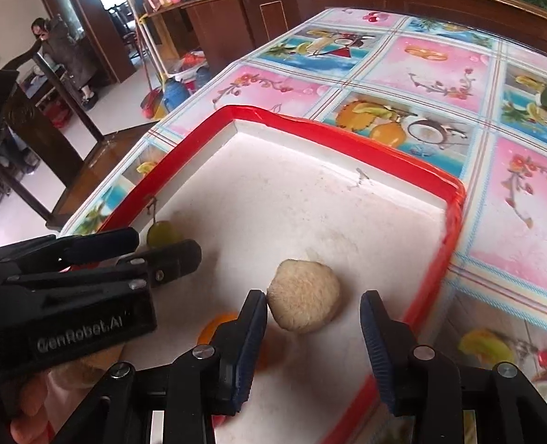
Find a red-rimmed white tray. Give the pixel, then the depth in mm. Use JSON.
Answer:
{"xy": [336, 133], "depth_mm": 176}

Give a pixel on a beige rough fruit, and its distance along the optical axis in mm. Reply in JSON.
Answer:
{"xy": [306, 302], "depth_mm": 120}

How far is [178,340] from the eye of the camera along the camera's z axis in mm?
154

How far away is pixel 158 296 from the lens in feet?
0.575

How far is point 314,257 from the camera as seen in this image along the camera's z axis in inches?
6.38

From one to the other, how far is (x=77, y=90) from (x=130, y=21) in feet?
3.613

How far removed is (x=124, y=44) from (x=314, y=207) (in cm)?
391.0

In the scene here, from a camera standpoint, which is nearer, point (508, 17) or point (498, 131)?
point (498, 131)

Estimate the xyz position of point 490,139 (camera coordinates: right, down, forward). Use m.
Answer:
(0.172, -0.068, 0.177)

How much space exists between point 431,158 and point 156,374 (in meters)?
0.207

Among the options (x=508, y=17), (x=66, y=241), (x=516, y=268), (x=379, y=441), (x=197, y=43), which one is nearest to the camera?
(x=379, y=441)

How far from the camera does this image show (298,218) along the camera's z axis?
0.590 ft

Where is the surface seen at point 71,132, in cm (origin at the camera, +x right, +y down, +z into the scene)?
(-224.6, -96.0, 247.2)

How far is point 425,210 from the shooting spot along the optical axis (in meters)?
0.157

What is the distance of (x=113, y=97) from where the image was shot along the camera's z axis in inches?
101.99

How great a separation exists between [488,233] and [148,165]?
0.916ft

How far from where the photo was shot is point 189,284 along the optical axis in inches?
6.85

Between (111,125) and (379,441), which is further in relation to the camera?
(111,125)

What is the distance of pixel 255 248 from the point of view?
0.177 metres

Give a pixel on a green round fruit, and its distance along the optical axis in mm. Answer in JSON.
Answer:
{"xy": [163, 234], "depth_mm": 177}
